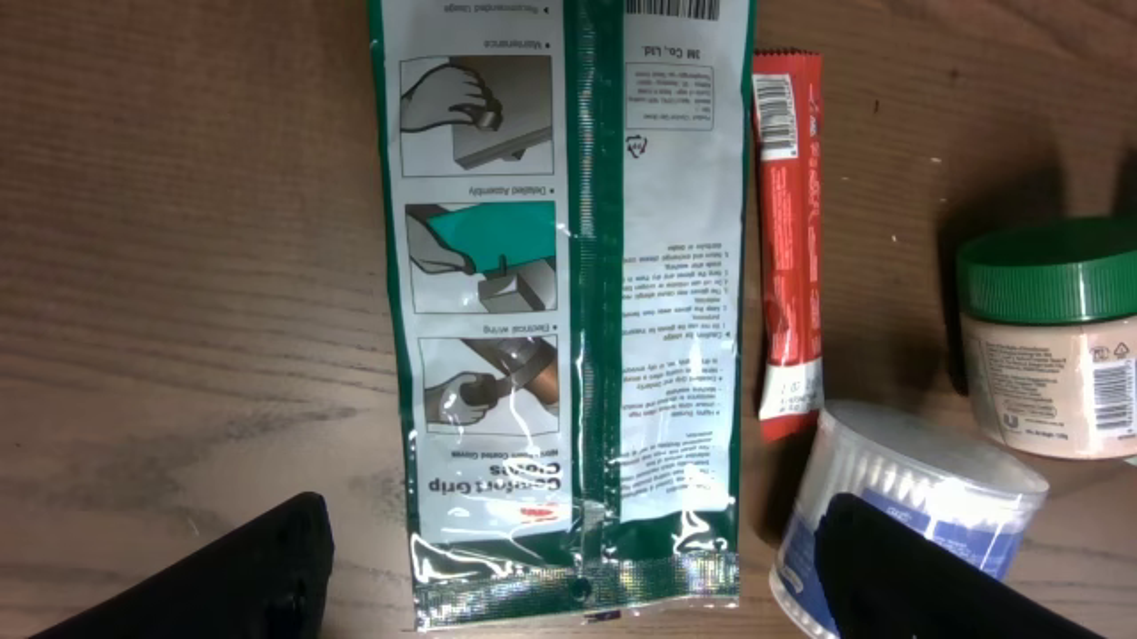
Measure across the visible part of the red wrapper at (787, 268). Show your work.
Physical size ≈ 15.5 cm
Opposite edges: (787, 52), (787, 433)
Size in the image = 433 - 52 = 381 px
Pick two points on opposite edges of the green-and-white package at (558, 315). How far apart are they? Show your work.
Physical size ≈ 13.2 cm
Opposite edges: (393, 315), (739, 315)
Size in the image = 739 - 393 = 346 px
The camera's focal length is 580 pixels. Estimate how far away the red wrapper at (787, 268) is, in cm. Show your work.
Depth = focal length × physical size / size in the image = 580 × 15.5 / 381 = 23.6 cm
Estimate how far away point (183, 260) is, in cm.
19.9
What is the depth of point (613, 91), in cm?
19.7
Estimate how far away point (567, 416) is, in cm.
21.9
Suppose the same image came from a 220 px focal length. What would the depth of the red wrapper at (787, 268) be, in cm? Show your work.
Depth = focal length × physical size / size in the image = 220 × 15.5 / 381 = 9.0 cm
